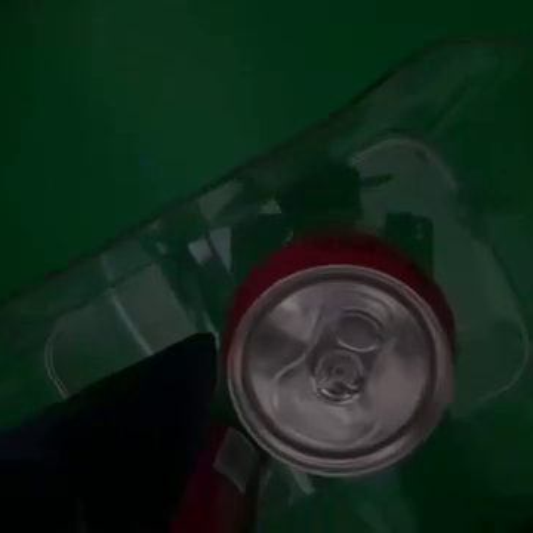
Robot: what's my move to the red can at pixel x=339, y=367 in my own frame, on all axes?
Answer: Left 0.008 m, then down 0.017 m, then forward 0.020 m
